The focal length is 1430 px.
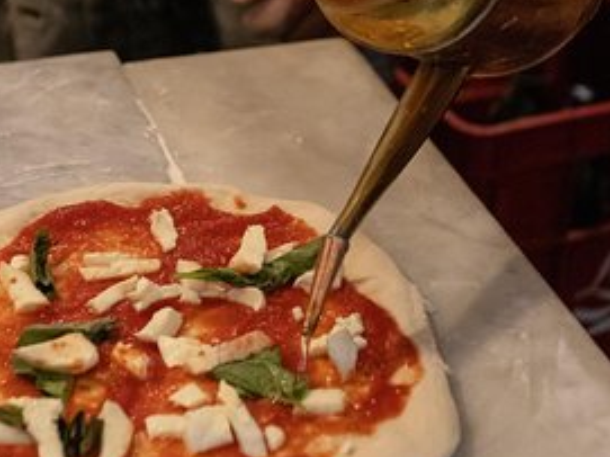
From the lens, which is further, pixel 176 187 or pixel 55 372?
pixel 176 187

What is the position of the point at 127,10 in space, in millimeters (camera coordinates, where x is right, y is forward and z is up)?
(-209, 1663, 257)

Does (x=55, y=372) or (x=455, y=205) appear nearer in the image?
(x=55, y=372)

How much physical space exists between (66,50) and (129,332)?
773 mm

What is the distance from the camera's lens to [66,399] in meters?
0.93

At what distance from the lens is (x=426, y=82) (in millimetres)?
957

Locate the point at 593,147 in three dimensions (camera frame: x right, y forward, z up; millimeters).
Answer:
(326, 1633, 92)

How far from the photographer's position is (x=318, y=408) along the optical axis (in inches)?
36.8

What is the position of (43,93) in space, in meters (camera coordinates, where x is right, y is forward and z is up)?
(-0.24, 1.31, 0.13)

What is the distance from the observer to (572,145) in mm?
1612

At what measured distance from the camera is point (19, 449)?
900 millimetres

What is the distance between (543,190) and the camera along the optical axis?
1.64 meters

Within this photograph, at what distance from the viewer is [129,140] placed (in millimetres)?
1260

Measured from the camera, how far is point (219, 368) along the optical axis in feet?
3.14

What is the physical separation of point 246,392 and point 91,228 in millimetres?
234

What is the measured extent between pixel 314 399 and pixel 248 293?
0.12m

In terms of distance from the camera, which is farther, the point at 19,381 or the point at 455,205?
the point at 455,205

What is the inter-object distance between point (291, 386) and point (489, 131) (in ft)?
2.19

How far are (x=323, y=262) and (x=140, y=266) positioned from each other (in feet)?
0.47

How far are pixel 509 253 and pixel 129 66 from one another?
440 millimetres

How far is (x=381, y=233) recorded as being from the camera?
1.16m
